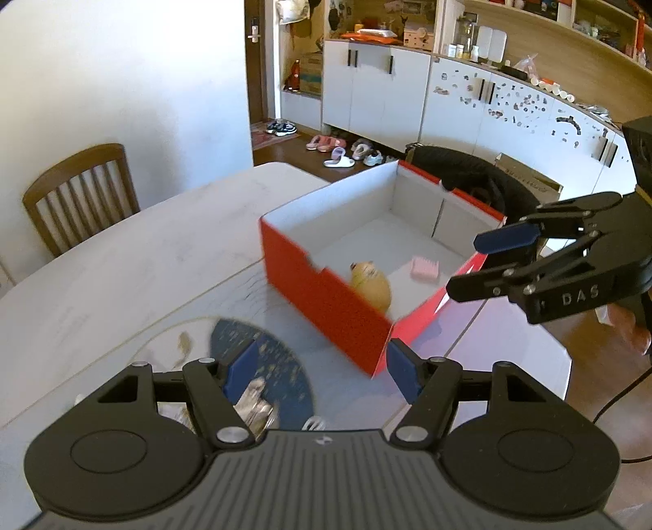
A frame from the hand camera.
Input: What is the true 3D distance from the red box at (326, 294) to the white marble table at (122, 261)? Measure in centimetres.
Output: 36.9
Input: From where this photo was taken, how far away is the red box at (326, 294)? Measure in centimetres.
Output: 30.0
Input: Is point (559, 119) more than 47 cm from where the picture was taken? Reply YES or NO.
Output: YES.
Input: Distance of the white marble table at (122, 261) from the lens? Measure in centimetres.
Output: 43.2
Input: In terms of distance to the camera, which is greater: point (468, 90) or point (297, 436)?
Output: point (468, 90)
